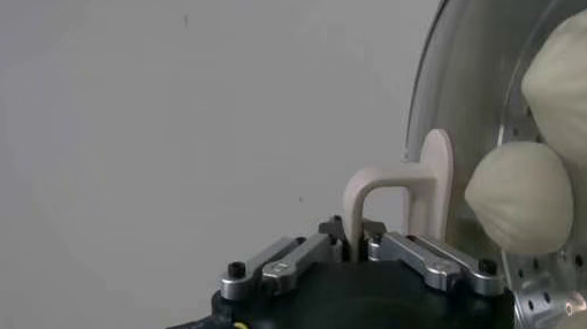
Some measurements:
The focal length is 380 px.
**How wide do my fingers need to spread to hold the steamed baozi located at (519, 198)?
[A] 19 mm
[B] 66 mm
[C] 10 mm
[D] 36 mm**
B

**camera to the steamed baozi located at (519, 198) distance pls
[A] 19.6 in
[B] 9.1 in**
B

